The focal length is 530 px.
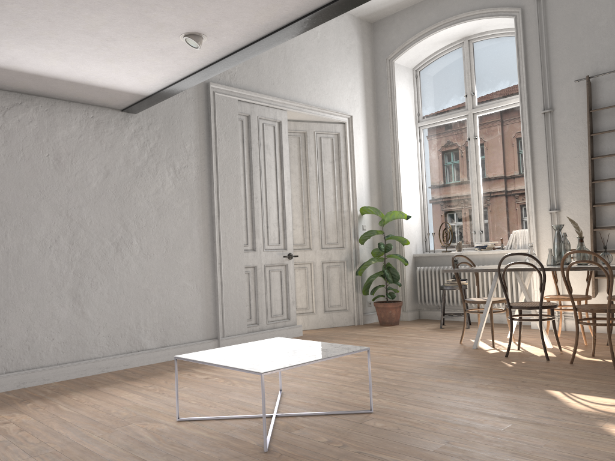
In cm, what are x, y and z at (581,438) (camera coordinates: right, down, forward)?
(136, 101, 264)

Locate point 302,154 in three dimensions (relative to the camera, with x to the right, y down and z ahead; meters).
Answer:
(-0.07, -1.09, 7.21)

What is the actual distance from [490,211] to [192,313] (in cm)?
419

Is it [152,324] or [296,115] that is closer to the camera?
[152,324]

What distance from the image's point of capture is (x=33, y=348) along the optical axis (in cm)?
446

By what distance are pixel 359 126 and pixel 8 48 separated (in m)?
4.91

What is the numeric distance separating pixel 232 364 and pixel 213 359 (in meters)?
0.23

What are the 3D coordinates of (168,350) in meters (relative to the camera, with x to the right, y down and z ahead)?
(-1.38, 1.15, 5.29)

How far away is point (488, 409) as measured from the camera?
126 inches

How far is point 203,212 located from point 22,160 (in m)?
1.81

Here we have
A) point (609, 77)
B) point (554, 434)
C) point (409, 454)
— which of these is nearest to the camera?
point (409, 454)

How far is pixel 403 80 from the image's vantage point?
786cm

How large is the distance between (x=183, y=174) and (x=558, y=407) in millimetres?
4043

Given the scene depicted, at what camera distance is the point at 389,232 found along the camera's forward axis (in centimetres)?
778

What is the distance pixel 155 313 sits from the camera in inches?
207

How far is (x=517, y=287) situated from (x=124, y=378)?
184 inches

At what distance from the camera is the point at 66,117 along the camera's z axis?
188 inches

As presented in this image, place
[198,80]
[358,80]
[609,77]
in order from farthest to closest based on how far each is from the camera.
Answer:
[358,80] → [609,77] → [198,80]

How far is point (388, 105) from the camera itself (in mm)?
7733

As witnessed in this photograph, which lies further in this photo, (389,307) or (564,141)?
(389,307)

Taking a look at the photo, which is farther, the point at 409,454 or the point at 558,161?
the point at 558,161

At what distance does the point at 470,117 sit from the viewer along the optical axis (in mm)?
7356

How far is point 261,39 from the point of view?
3609 millimetres
